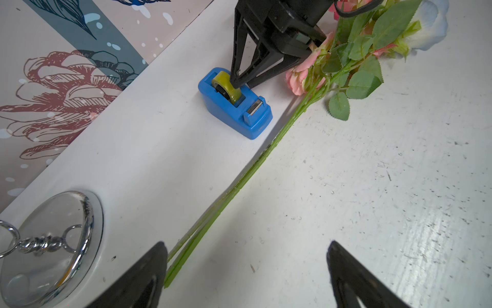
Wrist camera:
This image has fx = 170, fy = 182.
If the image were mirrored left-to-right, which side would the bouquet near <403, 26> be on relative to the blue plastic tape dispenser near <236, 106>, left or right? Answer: left
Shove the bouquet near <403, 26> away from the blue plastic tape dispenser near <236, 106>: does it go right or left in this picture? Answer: right
